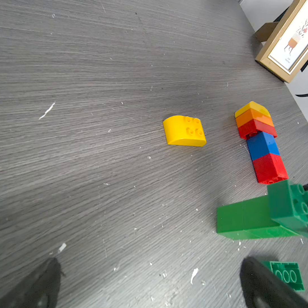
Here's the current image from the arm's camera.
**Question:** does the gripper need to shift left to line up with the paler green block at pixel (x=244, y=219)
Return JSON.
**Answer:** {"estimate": false}

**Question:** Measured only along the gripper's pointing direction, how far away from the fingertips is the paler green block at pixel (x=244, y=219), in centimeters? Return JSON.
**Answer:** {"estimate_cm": 9.2}

